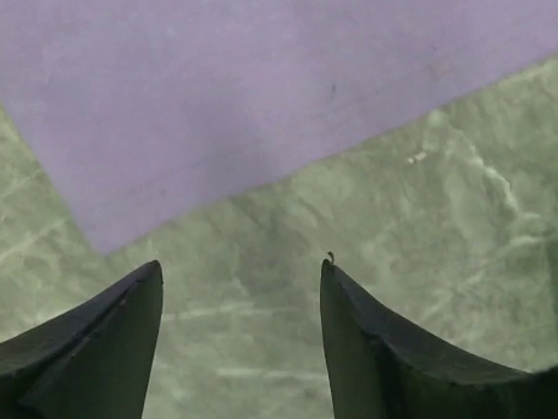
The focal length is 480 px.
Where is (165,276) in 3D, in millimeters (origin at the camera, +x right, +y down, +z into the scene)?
(-55, 32, 229)

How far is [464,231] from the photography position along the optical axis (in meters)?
0.258

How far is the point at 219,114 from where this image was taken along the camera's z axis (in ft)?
0.647

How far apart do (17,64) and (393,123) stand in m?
0.155

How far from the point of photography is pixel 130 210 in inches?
8.19

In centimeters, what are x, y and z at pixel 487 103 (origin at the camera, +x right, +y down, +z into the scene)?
(9.5, -4.9, 22.4)

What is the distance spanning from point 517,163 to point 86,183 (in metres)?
0.205

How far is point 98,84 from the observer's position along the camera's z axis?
0.181 metres

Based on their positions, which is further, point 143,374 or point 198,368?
point 198,368

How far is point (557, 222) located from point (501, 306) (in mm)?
59

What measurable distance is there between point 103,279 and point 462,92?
0.185m

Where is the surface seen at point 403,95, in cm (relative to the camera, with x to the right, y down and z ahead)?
(5.4, -5.0, 21.3)

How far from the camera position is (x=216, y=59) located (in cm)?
18.7

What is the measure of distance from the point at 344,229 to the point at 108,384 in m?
0.162

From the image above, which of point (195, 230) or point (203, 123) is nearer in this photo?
point (203, 123)

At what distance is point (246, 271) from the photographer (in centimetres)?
23.8

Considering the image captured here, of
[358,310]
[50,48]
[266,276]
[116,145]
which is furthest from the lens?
[266,276]

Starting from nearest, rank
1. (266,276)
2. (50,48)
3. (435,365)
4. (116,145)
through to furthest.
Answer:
(435,365)
(50,48)
(116,145)
(266,276)

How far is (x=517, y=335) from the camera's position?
0.309m

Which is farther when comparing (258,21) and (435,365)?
(258,21)

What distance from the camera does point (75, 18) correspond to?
16.9cm

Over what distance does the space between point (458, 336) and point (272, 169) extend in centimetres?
16.9

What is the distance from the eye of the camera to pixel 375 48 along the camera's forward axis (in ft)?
0.654
